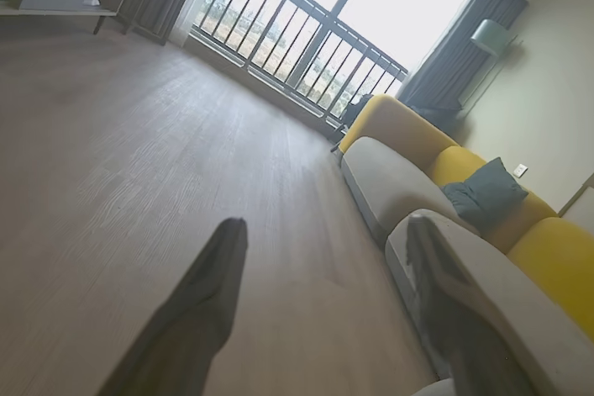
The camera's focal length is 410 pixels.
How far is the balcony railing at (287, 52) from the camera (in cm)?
332.0
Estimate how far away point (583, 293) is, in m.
1.501
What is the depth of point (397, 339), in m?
1.338
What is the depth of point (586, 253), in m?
1.578
